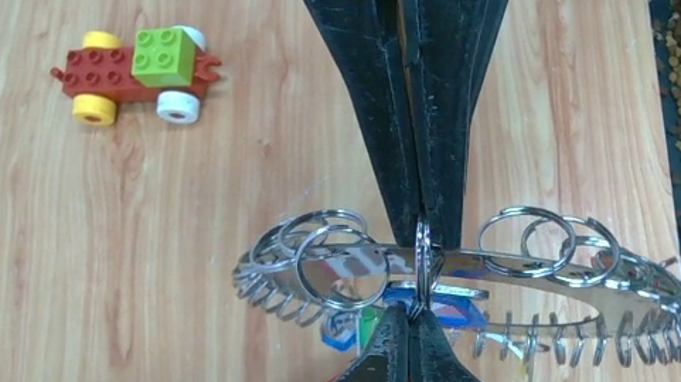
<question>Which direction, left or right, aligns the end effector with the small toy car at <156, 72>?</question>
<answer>left</answer>
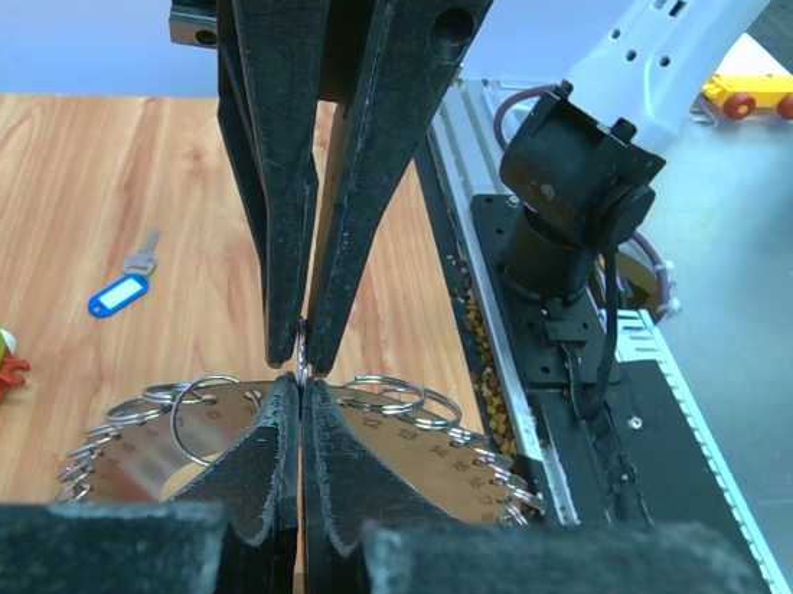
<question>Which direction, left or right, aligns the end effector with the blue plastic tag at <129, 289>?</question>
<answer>left</answer>
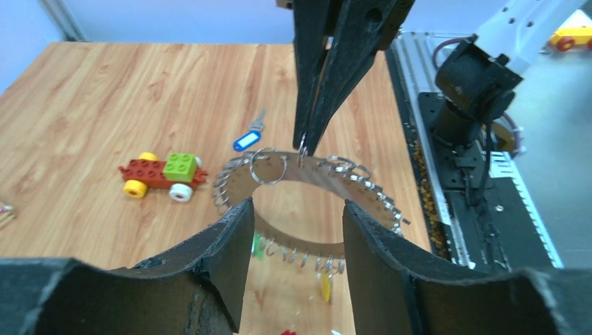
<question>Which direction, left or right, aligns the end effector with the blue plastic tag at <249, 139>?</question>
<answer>left</answer>
